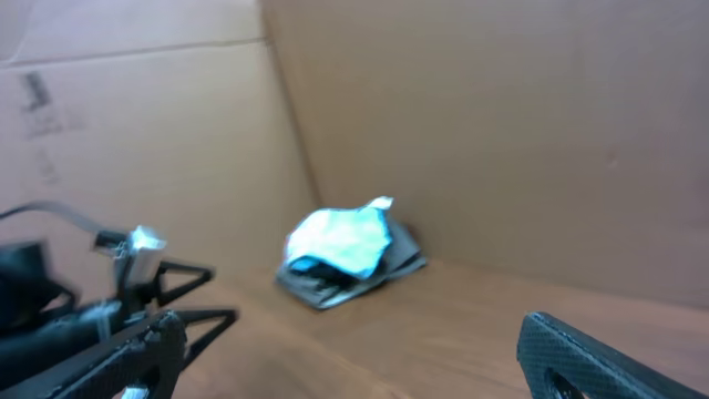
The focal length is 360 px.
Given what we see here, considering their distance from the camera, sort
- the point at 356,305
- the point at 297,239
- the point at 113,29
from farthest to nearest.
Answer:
1. the point at 113,29
2. the point at 297,239
3. the point at 356,305

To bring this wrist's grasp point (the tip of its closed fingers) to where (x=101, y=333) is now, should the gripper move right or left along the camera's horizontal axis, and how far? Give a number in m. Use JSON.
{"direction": "left", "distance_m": 0.238}

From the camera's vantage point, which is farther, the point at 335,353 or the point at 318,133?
the point at 318,133

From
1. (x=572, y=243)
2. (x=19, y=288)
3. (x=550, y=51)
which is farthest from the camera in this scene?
(x=572, y=243)

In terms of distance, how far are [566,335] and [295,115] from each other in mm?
1127

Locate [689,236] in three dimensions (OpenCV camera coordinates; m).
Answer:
(0.464, 0.053, 0.488)

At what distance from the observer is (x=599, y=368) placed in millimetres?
66

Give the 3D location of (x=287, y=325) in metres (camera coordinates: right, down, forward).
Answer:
(-0.120, 0.239, 0.675)

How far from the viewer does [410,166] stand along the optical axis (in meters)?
0.831

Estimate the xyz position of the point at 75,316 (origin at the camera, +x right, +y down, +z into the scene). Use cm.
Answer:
(-26.2, 11.2, 33.8)

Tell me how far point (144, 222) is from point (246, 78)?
1.675 ft

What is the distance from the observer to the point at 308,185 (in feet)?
3.974

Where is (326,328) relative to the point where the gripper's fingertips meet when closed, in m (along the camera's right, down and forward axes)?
(-0.044, 0.196, 0.542)

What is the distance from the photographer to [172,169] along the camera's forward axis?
3.300 ft

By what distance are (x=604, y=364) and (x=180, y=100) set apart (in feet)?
3.688

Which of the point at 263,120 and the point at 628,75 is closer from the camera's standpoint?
the point at 628,75

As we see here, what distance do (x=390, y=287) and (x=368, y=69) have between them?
503 mm

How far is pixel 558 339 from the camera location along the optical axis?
0.257ft

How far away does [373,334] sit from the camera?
0.594 metres

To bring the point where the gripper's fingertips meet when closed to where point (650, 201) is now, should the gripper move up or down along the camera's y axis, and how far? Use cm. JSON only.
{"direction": "up", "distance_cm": 3.1}

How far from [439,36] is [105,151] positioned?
0.866 meters

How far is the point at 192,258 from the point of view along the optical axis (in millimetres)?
1037

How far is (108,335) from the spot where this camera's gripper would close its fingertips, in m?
0.351

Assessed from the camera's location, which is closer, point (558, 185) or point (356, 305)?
point (558, 185)

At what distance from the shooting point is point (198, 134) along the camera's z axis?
103.6 centimetres

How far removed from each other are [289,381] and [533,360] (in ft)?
1.612

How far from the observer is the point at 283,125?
1.155 m
